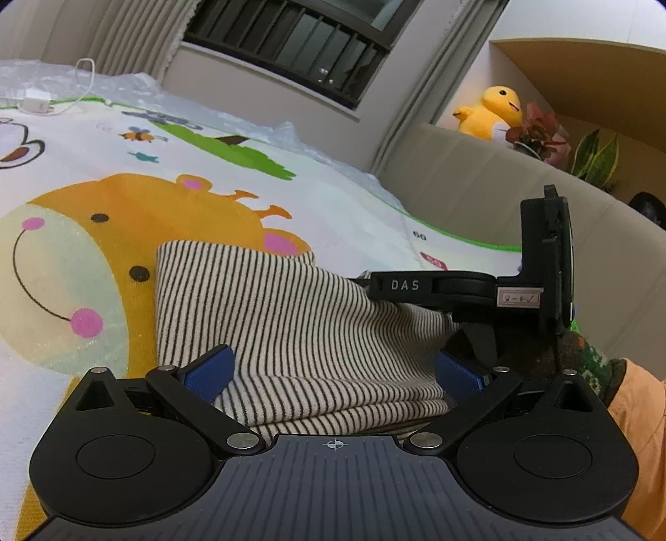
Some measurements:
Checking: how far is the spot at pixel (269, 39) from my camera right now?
around 1579 mm
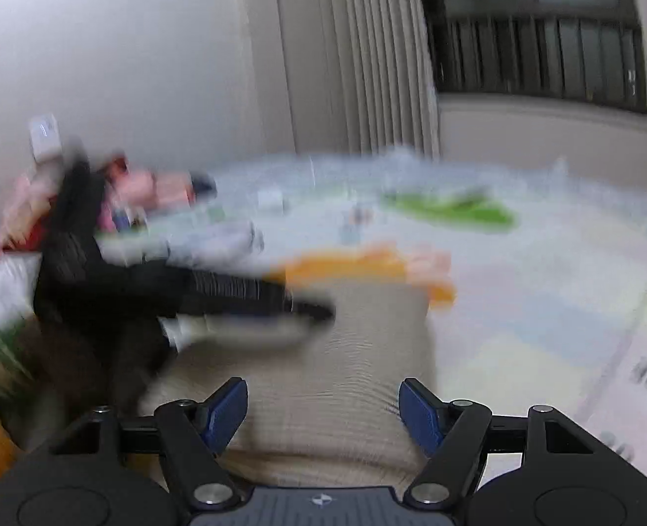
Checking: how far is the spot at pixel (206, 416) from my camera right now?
around 96 mm
